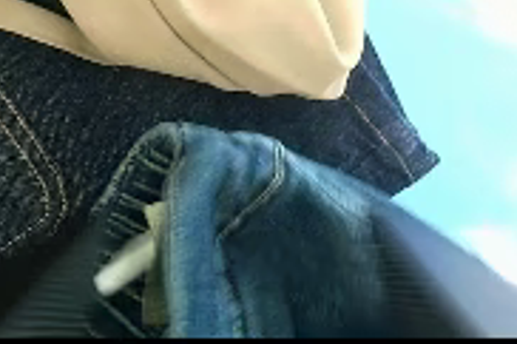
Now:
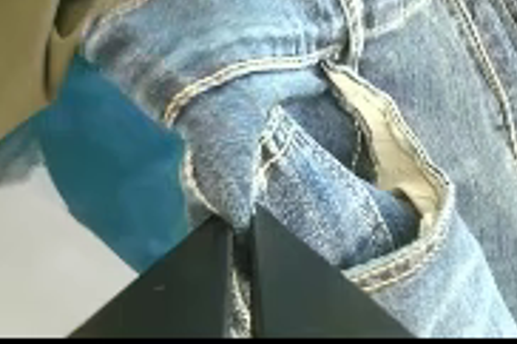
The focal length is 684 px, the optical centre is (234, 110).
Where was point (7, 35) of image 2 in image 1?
out of view
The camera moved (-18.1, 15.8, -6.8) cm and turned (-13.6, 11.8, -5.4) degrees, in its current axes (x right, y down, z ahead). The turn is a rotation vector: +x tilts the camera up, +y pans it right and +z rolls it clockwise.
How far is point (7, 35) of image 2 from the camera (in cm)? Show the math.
Same point in image 1: out of view, so can't triangulate
Depth by eye ~ 18.2 cm
